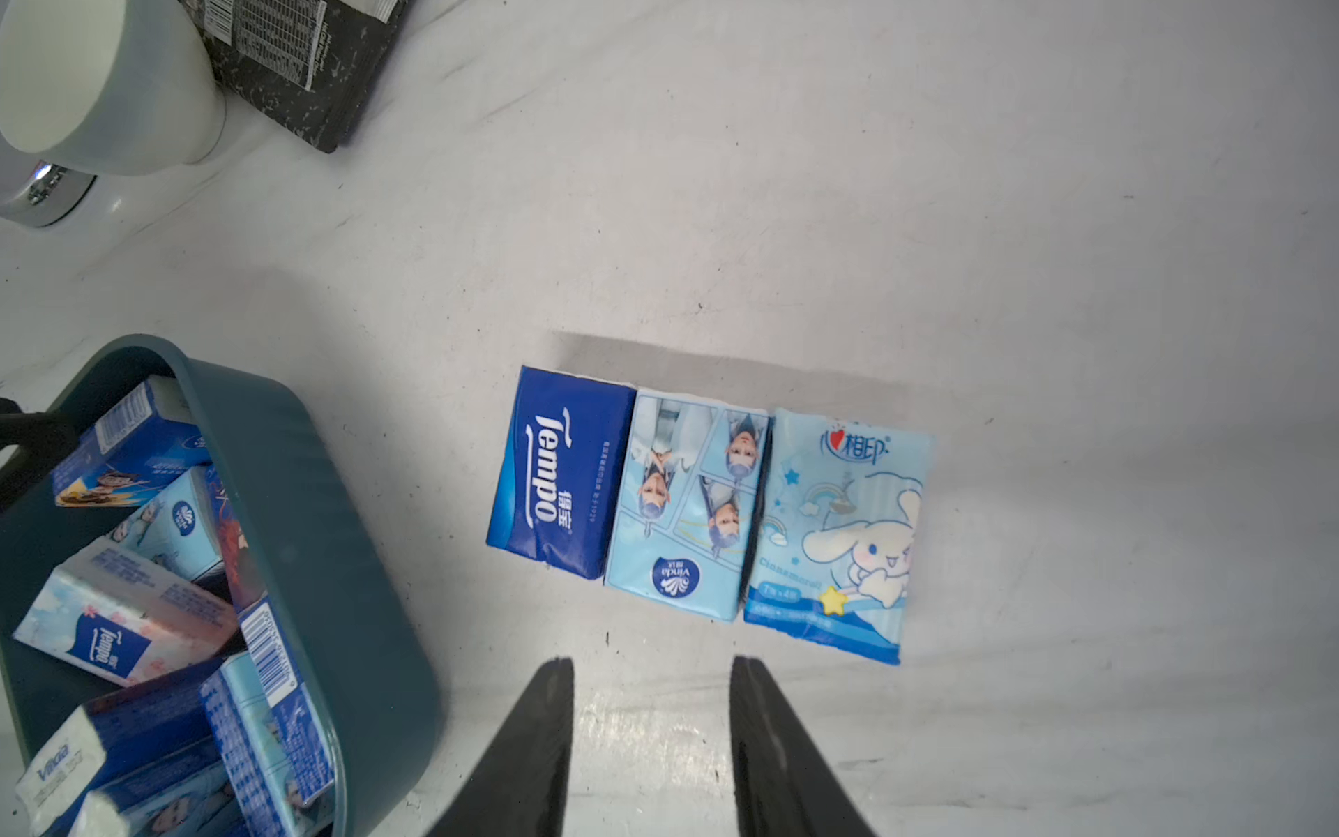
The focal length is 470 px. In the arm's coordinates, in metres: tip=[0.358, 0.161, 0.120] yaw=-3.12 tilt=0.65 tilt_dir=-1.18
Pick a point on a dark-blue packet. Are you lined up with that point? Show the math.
Dark-blue packet: at (555, 498)
Where the gripper would land if lowered straight down: (707, 601)
Gap right in the image ≈ -0.060 m
Gap up in the image ≈ 0.033 m
Image right, in the arm's axes = (cos(yaw), sin(yaw)) = (cos(-3.12), sin(-3.12)) = (-1.000, -0.022)
Image up, in the arm's axes = (-sin(yaw), cos(yaw)) = (0.022, -1.000)
Move = gap right × image right + gap up × image up = -0.060 × (-1.000, -0.022) + 0.033 × (0.022, -1.000) = (0.061, -0.032) m
Target = tip + move = (0.358, 0.161) + (0.061, -0.032) = (0.419, 0.129) m
Length of the move = √(0.061² + (-0.032)²) = 0.069 m
Lined up (within 0.02 m)? 0.069 ≥ 0.02, so no
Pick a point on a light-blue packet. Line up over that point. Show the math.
Light-blue packet: at (848, 472)
Where the gripper would land if lowered straight down: (707, 601)
Gap right in the image ≈ 0.048 m
Gap up in the image ≈ 0.043 m
Image right, in the arm's axes = (cos(yaw), sin(yaw)) = (cos(-3.12), sin(-3.12)) = (-1.000, -0.022)
Image up, in the arm's axes = (-sin(yaw), cos(yaw)) = (0.022, -1.000)
Move = gap right × image right + gap up × image up = 0.048 × (-1.000, -0.022) + 0.043 × (0.022, -1.000) = (-0.047, -0.044) m
Target = tip + move = (0.358, 0.161) + (-0.047, -0.044) = (0.311, 0.117) m
Length of the move = √((-0.047)² + (-0.044)²) = 0.064 m
Lined up already (within 0.02 m)? 0.064 ≥ 0.02, so no
